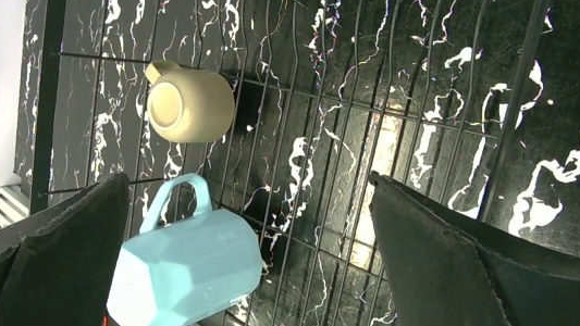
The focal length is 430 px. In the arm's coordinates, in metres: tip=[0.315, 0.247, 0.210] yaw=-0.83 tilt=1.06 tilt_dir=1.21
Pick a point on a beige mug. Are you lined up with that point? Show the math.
Beige mug: at (189, 100)
Where the gripper would land if lowered vertically: (423, 159)
Offset right in the image ≈ -0.156 m
Offset up in the image ≈ 0.046 m
Image right, in the arm's axes = (cos(yaw), sin(yaw)) = (cos(-0.83), sin(-0.83)) = (0.675, -0.738)
Image up, in the arm's axes = (-sin(yaw), cos(yaw)) = (0.738, 0.675)
Move = offset right · image right + offset up · image up = -0.156 · (0.675, -0.738) + 0.046 · (0.738, 0.675) = (-0.071, 0.146) m
Goal = tip + move = (0.315, 0.247) + (-0.071, 0.146) = (0.244, 0.393) m
Distance to move = √((-0.071)² + 0.146²) = 0.162 m
Lined up (within 0.02 m)? 0.162 ≥ 0.02, so no
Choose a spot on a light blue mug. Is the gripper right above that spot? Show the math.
Light blue mug: at (185, 271)
Where the gripper would land if lowered vertically: (423, 159)
Offset right in the image ≈ -0.132 m
Offset up in the image ≈ -0.078 m
Image right, in the arm's axes = (cos(yaw), sin(yaw)) = (cos(-0.83), sin(-0.83)) = (0.675, -0.738)
Image up, in the arm's axes = (-sin(yaw), cos(yaw)) = (0.738, 0.675)
Move = offset right · image right + offset up · image up = -0.132 · (0.675, -0.738) + (-0.078) · (0.738, 0.675) = (-0.147, 0.045) m
Goal = tip + move = (0.315, 0.247) + (-0.147, 0.045) = (0.168, 0.292) m
Distance to move = √((-0.147)² + 0.045²) = 0.154 m
Lined up (within 0.02 m)? 0.154 ≥ 0.02, so no
